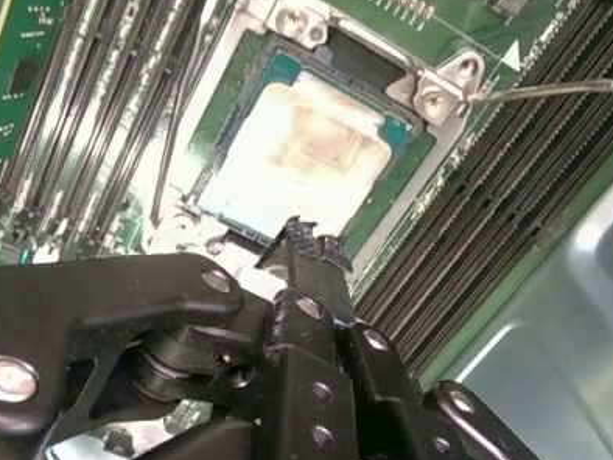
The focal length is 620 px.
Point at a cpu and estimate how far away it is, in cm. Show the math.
Pixel: (302, 154)
Endpoints: (263, 232), (343, 95)
Span in the image = √((343 − 263)² + (232 − 95)²) = 159 px
Real span ≈ 4.8 cm
Distance = focal length × real span ÷ span in the image = 620 × 4.8 ÷ 159 = 18.7 cm
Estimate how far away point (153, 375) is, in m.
0.107
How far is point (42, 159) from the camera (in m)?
0.186
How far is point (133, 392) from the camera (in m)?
0.106
